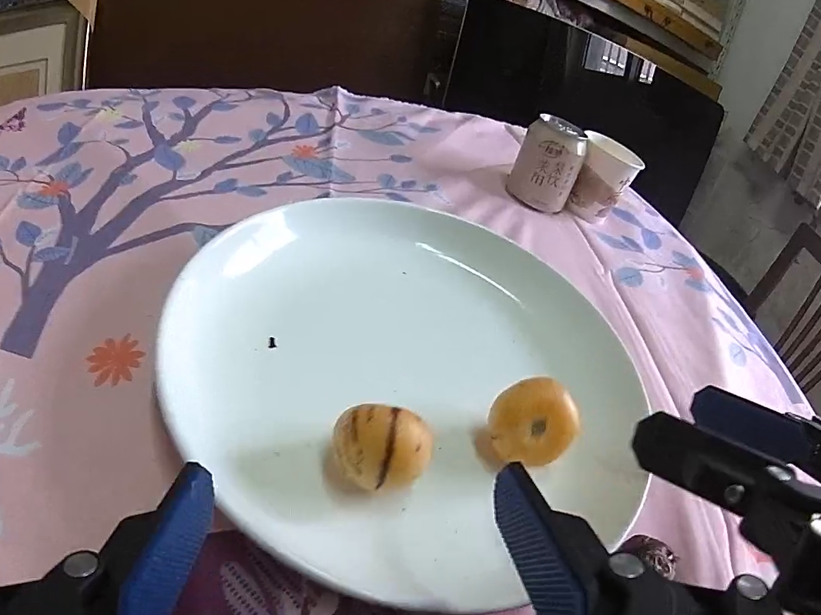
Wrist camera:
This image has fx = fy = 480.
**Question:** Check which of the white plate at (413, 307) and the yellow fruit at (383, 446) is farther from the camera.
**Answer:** Looks like the white plate.

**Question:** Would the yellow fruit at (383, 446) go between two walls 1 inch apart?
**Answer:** no

